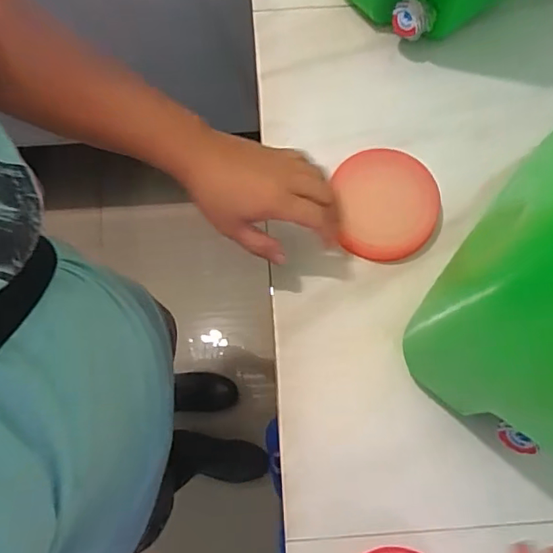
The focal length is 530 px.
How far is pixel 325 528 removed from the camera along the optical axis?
0.496m

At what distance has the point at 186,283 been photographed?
67.59 inches

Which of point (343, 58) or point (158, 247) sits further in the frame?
point (158, 247)

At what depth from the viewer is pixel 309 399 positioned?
526 millimetres

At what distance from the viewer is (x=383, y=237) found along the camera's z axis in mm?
540

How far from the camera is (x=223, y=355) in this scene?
5.846 feet

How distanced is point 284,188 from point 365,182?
12.5 cm

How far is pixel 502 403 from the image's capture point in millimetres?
403

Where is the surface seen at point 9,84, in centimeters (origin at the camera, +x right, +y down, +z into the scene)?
(-20.8, -15.0, 41.3)

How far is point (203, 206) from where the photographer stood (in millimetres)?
467

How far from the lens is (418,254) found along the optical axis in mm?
559

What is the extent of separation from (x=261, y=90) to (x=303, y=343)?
310 millimetres

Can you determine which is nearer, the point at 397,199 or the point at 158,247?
the point at 397,199

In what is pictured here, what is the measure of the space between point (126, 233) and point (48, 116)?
1195 mm

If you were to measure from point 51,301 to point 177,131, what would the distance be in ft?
0.569

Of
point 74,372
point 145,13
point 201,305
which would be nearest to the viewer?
point 74,372

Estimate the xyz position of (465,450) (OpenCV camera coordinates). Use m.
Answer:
(0.182, 0.167, 0.509)

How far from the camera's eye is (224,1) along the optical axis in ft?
2.522

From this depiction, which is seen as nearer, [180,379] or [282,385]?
[282,385]

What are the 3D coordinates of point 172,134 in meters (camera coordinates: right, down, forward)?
(-0.087, -0.118, 0.440)

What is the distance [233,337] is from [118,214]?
0.543m

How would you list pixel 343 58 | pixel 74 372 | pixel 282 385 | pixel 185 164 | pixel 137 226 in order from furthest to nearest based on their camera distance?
pixel 137 226
pixel 343 58
pixel 282 385
pixel 185 164
pixel 74 372

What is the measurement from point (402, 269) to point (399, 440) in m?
0.174
